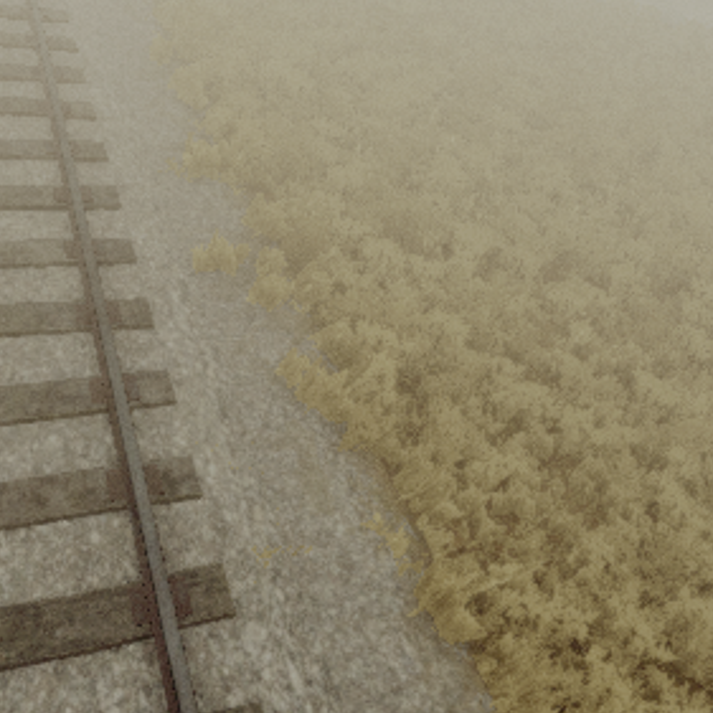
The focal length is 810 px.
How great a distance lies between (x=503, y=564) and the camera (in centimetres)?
736

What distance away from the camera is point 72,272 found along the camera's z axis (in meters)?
7.95

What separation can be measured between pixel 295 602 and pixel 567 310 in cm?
600

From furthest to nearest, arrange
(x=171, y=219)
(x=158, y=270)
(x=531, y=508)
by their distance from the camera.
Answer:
(x=171, y=219)
(x=158, y=270)
(x=531, y=508)

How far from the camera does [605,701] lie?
20.4 feet

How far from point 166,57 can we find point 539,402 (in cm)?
802

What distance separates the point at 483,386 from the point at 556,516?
155 centimetres

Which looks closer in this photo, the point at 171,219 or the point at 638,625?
the point at 638,625

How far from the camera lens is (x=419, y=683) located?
5864 millimetres

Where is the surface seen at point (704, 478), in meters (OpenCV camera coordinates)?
(3.77, 1.29, 8.81)

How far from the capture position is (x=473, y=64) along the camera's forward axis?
16.2 meters

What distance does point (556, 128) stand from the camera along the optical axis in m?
14.3

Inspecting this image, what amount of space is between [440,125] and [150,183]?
6.32m

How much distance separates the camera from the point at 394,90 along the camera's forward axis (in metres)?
13.7

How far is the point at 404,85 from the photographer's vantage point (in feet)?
45.7

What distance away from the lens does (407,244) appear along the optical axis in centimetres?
1086

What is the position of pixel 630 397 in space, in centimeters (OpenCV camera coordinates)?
(326, 46, 961)

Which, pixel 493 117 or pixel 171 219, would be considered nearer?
pixel 171 219

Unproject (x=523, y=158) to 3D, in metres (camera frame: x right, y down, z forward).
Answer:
(2.84, -3.37, 13.47)

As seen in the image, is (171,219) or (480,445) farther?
(171,219)

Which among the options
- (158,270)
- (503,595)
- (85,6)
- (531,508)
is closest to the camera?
(503,595)

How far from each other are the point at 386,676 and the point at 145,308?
3.99 metres

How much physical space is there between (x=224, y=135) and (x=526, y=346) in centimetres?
513
